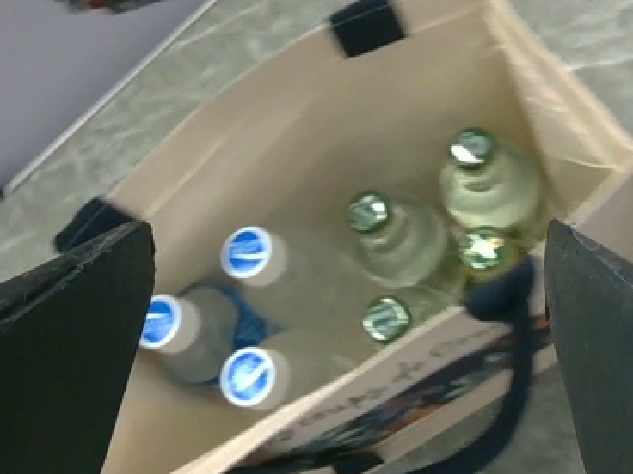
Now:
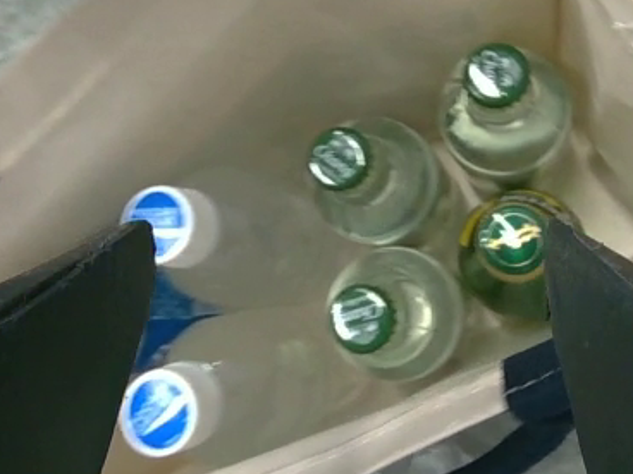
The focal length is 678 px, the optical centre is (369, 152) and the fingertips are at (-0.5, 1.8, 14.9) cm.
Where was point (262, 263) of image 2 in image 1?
[317, 289]
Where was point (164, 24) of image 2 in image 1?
[255, 120]
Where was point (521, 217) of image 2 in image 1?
[490, 233]
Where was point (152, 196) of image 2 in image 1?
[243, 234]
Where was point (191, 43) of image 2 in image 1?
[270, 133]
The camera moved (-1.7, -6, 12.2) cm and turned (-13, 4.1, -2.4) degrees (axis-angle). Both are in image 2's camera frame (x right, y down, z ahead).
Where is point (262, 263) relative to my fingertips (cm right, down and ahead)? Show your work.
In image 1: (317, 289)
Lens distortion: small
Without the rotation = (317, 289) rotated by (13, -4.1, 2.4) degrees = (267, 131)
Disparity in y = 131 - 263 = -132 px
Pixels from centre = 131 - 152 = -21 px
Depth = (focal length * move down - pixels from centre * move ahead) / disparity = (678 * (-6) - (-21) * 12.2) / (-132) = (-4068 - (-256.2)) / (-132) = -3811.8 / (-132) = 28.9 cm
Right of the camera = (x - centre x) * depth / focal length = (262 - 369) * 28.9 / 678 = -4.6 cm
Down from the camera = (y - centre y) * depth / focal length = (263 - 152) * 28.9 / 678 = 4.7 cm
Offset = (right, down, depth) - fingertips = (-4.6, 4.7, 28.9) - (-0.5, 1.8, 14.9) = (-4.1, 2.9, 14.0) cm
Between the fingers? no
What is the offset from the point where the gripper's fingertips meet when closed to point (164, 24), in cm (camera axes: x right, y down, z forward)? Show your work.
In image 1: (255, 120)
Lens distortion: small
Without the rotation = (255, 120) rotated by (13, -4.1, 2.4) degrees = (204, -47)
Disparity in y = -47 - 24 = -71 px
Pixels from centre = -47 - 152 = -199 px
Depth = (focal length * move down - pixels from centre * move ahead) / disparity = (678 * (-6) - (-199) * 12.2) / (-71) = (-4068 - (-2427.8)) / (-71) = -1640.2 / (-71) = 23.1 cm
Right of the camera = (x - centre x) * depth / focal length = (164 - 369) * 23.1 / 678 = -7.0 cm
Down from the camera = (y - centre y) * depth / focal length = (24 - 152) * 23.1 / 678 = -4.4 cm
Offset = (right, down, depth) - fingertips = (-7.0, -4.4, 23.1) - (-0.5, 1.8, 14.9) = (-6.5, -6.2, 8.2) cm
Between the fingers? no
